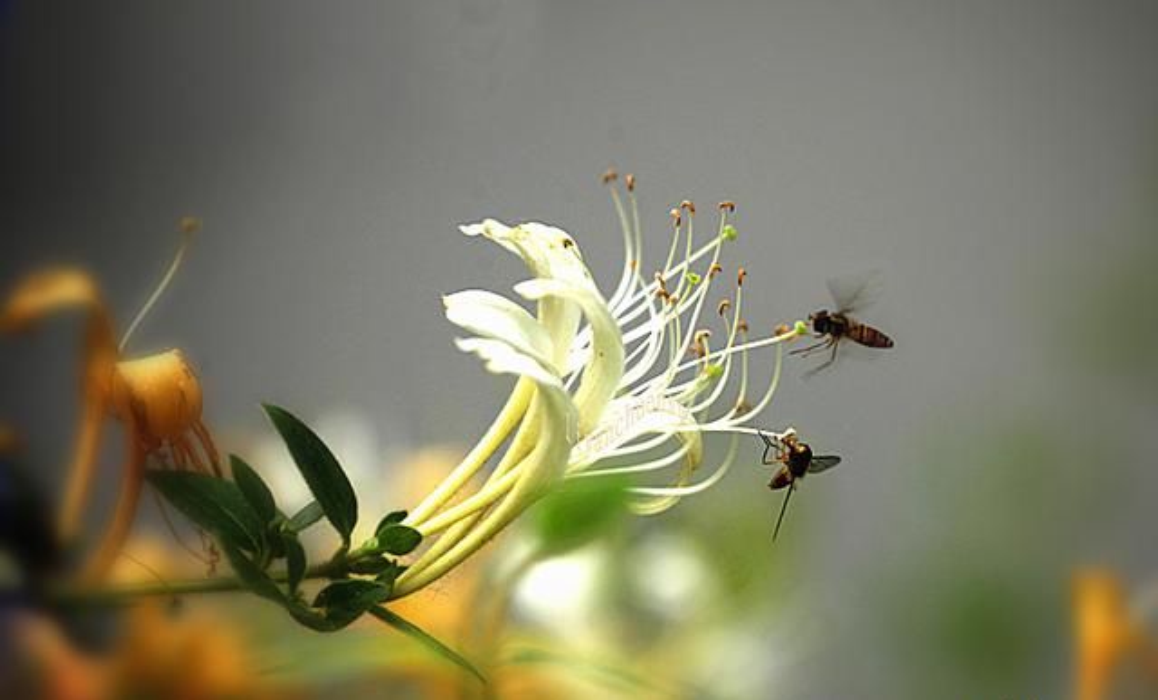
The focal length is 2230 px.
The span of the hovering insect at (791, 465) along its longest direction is 1.4 centimeters.
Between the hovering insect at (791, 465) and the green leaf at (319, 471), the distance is 8.1 centimeters.
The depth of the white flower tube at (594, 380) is 23.3 centimeters.
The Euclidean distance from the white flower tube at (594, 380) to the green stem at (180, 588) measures 4.8 centimeters.
